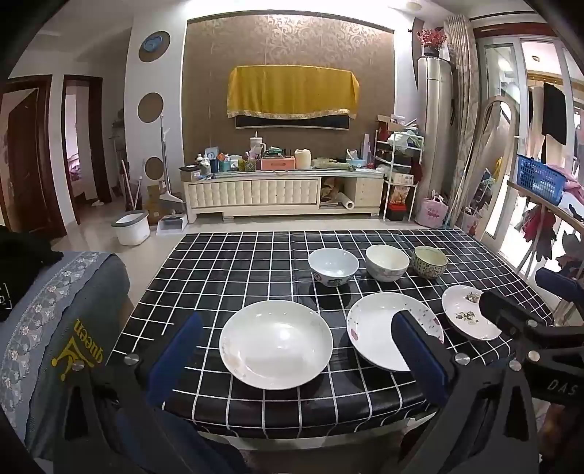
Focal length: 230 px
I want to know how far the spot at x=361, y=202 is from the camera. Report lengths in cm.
Roughly 190 cm.

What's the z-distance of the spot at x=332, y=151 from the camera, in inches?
Roughly 76 in.

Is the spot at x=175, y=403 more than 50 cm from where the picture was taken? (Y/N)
N.

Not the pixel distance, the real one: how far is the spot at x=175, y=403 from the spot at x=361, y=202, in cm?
Roughly 194 cm.

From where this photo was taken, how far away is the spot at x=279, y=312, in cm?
Roughly 39 cm.

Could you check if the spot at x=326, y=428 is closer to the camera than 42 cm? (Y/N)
Y.

